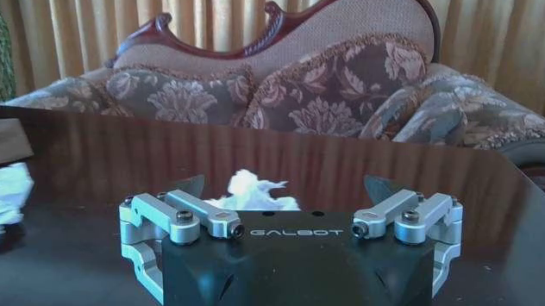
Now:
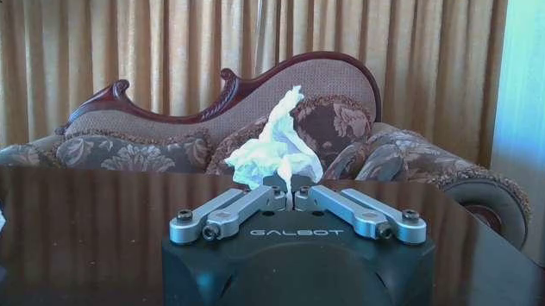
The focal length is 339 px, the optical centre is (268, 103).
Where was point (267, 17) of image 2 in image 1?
out of view
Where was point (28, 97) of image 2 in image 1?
[79, 29]
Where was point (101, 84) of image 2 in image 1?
[145, 17]
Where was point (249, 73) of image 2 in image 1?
[295, 6]
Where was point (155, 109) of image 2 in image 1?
[199, 44]
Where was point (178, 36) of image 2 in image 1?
out of view
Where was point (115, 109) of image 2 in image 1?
[159, 44]
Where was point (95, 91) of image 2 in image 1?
[140, 24]
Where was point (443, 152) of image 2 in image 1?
[510, 103]
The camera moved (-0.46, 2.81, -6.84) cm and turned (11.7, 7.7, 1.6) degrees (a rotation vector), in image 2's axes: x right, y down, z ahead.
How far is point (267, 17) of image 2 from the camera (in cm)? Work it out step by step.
Match in image 1: out of view, so can't triangulate
Depth ≈ 222.0 cm
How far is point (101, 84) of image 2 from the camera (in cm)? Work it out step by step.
Match in image 1: (145, 17)
Lens distortion: small
Corrected for the turn = (145, 17) rotated by (-11.7, -7.7, -1.6) degrees = (94, 89)
Disparity in x = 94 - 101 = -7 px, too small to triangulate
Depth ≈ 228.8 cm
